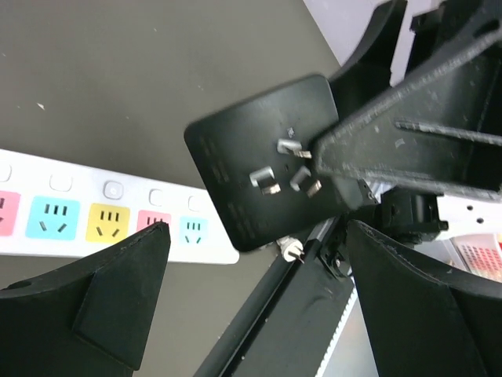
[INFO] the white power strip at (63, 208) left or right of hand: Left
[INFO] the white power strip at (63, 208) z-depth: 25.2 centimeters
